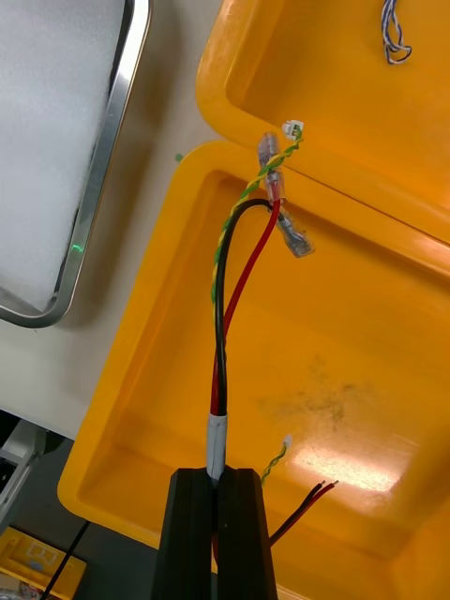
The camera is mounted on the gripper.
Q1. Pixel (287, 370) is less than 69 centimeters from camera, true?
A1. yes

Q2. What is the distance between pixel (434, 222) and pixel (287, 370), measured point to point in centimetres? Reply in plain English.
A2. That's roughly 15.8 centimeters.

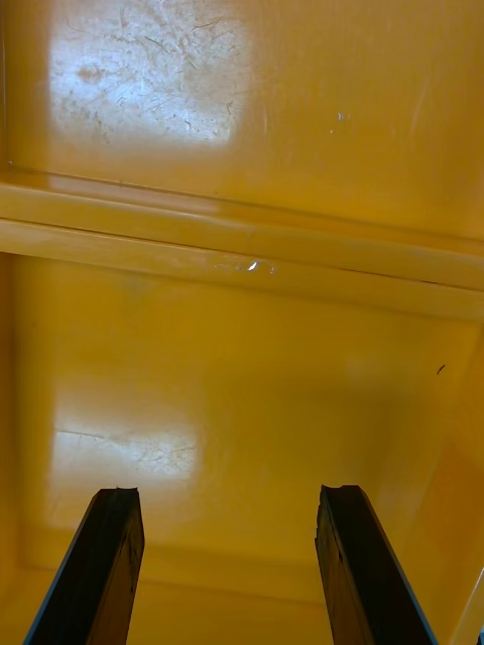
Q3. Pixel (247, 98) is less than 10 centimeters from camera, true?
A3. no

Q4. What is the distance between pixel (94, 37) and pixel (35, 192), measured point to point in centimetres? Reply in plain English.
A4. That's roughly 10.5 centimeters.

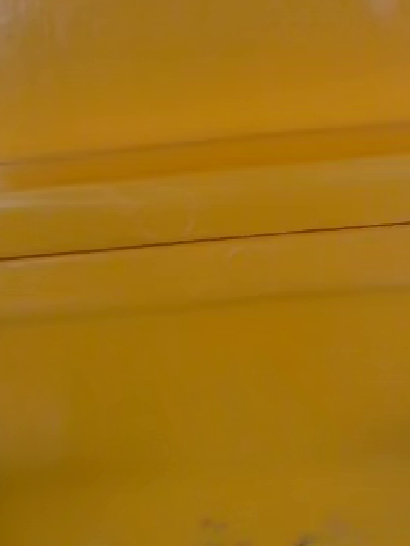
Q5. Pixel (270, 210) is less than 33 centimeters from camera, true?
A5. yes

Q6. What is the distance between pixel (204, 425) and pixel (370, 257), measured point to point in centimetres? Reply in plain English.
A6. That's roughly 10.6 centimeters.

